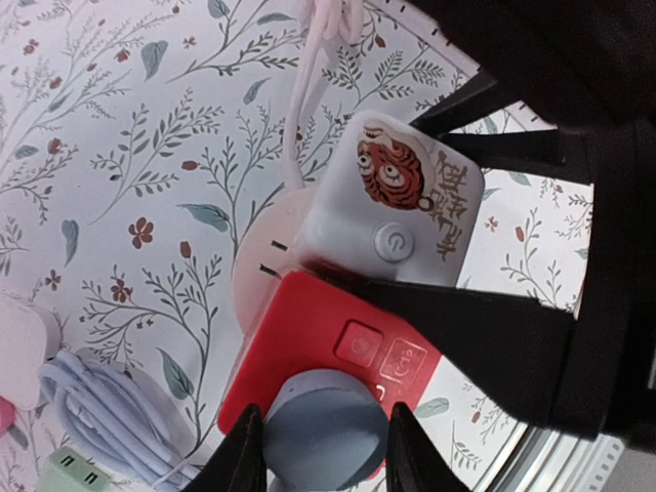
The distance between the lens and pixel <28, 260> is 0.17 m.
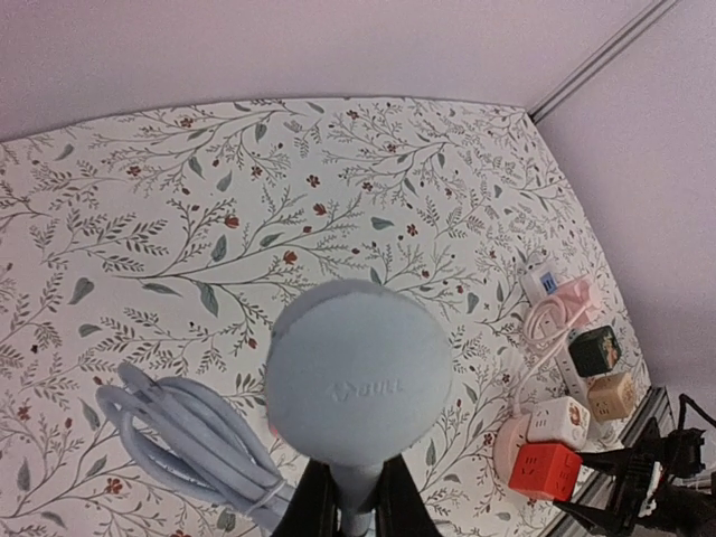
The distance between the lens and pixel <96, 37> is 0.27 m.
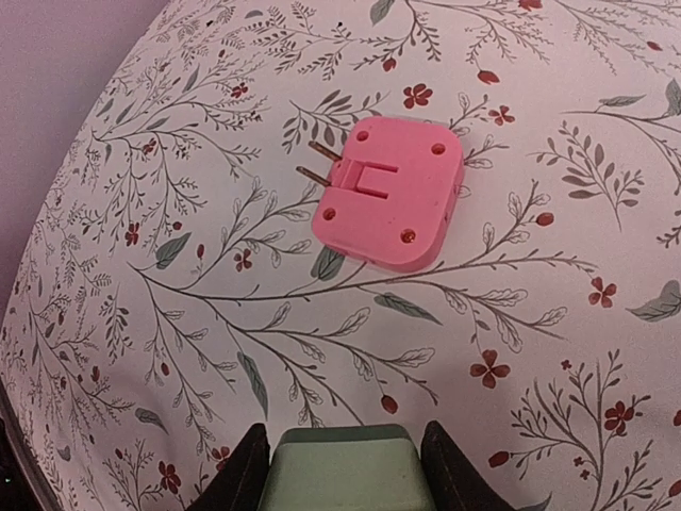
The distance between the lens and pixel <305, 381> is 0.15 m.
